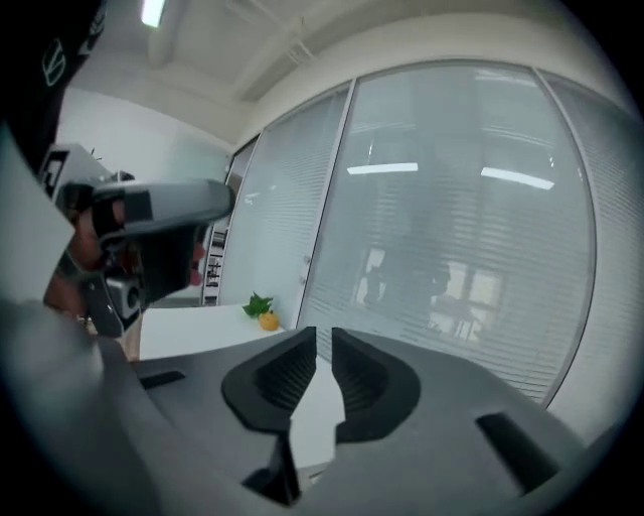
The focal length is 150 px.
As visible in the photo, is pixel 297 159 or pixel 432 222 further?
pixel 297 159

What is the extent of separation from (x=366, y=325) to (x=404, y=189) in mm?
524

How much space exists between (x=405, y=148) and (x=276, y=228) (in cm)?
80.6

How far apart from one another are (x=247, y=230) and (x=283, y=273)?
618 millimetres

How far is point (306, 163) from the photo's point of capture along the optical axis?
854mm

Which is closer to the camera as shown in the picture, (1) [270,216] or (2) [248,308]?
(2) [248,308]

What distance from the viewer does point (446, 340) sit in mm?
364

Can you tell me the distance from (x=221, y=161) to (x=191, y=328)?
258.2 centimetres

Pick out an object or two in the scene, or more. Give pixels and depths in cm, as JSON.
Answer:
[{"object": "plant", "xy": [257, 304], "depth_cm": 79.1}]

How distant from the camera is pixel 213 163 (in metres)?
1.92

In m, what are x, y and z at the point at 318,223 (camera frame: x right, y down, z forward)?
(-0.022, -0.151, 0.716)

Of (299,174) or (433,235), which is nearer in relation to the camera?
(433,235)

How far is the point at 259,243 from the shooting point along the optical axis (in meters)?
1.02

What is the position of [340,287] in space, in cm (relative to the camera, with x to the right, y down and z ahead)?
(7.2, 13.4, 61.0)

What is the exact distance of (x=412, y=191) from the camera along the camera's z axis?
487 millimetres

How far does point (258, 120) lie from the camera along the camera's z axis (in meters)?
1.64

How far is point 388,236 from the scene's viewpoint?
524mm

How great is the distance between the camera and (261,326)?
0.72 m
